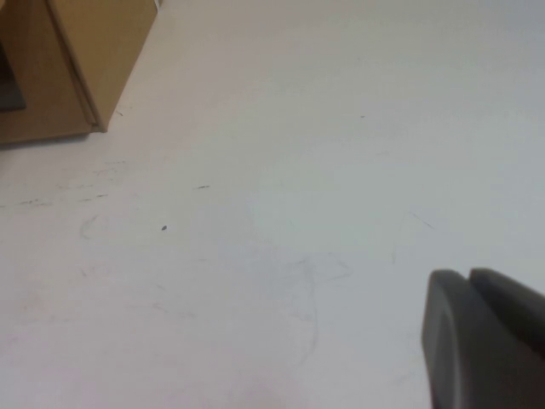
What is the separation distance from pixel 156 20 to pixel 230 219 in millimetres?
427

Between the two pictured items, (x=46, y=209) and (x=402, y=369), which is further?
(x=46, y=209)

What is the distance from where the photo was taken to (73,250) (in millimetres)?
349

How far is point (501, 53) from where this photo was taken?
491 mm

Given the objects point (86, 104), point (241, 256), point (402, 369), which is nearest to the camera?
point (402, 369)

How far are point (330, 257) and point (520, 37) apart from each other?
352 millimetres

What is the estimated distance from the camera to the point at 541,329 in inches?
3.32

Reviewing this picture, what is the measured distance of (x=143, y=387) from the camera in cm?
26.3

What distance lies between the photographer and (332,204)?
354mm

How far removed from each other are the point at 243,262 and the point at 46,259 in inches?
5.33

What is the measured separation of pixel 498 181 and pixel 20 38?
37.7 cm

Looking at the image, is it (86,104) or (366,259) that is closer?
(366,259)

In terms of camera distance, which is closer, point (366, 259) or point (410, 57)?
point (366, 259)

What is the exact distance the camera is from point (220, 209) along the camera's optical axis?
1.196 ft

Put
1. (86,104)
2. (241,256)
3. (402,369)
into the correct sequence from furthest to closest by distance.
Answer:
(86,104)
(241,256)
(402,369)

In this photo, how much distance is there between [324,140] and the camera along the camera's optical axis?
0.415 m

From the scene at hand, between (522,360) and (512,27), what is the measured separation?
0.547 metres

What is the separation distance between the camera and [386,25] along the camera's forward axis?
0.572m

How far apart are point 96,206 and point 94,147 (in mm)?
87

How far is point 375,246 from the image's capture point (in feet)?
1.045

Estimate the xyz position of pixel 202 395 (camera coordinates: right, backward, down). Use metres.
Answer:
(-0.031, -0.256, 0.092)

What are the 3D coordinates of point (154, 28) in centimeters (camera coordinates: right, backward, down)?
(-14.0, -65.5, -23.0)

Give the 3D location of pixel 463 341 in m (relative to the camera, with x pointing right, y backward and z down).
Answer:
(0.030, -0.079, 0.020)
